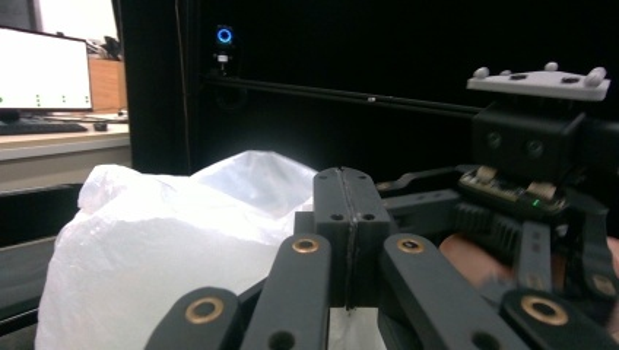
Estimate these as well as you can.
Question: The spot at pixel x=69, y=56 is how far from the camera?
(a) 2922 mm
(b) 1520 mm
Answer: (b)

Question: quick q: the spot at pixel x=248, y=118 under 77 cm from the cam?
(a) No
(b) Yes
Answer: (a)

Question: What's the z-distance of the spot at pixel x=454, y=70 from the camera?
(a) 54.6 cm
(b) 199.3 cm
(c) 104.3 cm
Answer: (c)

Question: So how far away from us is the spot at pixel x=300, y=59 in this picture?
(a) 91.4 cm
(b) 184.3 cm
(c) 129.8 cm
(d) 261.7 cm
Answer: (c)

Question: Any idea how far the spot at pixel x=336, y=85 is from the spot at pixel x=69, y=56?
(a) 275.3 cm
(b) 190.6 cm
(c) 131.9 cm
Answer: (c)

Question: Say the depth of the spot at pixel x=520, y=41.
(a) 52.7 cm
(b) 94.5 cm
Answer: (b)

